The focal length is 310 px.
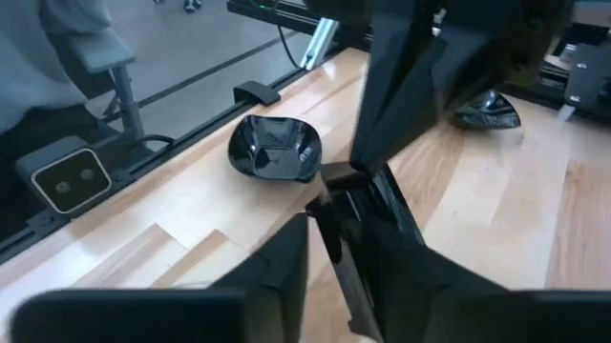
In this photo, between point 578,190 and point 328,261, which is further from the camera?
point 578,190

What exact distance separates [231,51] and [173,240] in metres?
1.99

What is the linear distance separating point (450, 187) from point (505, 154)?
87 millimetres

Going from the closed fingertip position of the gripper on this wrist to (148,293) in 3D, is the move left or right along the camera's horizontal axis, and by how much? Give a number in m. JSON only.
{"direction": "left", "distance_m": 0.029}

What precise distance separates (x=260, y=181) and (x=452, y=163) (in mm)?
190

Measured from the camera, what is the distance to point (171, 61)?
1865mm

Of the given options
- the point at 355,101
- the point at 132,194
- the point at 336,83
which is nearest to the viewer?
the point at 132,194

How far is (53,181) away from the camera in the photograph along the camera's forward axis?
0.23 metres

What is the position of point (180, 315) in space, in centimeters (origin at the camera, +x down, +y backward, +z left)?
(1.6, -3.6, 1.5)

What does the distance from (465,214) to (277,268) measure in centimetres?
23.9

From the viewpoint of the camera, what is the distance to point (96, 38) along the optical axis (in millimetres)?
717

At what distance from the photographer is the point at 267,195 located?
0.897ft

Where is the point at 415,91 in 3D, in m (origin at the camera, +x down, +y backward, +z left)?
(-0.029, -0.109, -0.038)

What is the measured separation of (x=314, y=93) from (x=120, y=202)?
0.832 ft

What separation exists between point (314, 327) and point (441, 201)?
15.5cm

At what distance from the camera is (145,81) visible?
5.552ft

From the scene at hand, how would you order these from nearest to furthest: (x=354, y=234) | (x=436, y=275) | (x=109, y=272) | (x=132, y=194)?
(x=436, y=275)
(x=354, y=234)
(x=109, y=272)
(x=132, y=194)

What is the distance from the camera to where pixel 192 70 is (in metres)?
1.80

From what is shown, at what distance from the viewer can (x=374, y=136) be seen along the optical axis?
11.3cm

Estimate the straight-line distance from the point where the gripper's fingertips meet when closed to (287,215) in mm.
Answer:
152

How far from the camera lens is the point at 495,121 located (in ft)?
1.08

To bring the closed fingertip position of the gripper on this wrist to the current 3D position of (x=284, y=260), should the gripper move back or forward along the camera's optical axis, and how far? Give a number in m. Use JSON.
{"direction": "back", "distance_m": 0.039}

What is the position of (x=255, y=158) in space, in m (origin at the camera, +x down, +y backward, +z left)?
(-0.015, -0.287, 0.047)

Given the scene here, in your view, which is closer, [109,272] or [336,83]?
[109,272]

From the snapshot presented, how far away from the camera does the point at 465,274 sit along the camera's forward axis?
64 millimetres

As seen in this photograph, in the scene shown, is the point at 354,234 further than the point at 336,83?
No

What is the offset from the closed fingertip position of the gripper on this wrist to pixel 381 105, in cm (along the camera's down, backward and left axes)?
(-4.4, -0.4, -1.7)
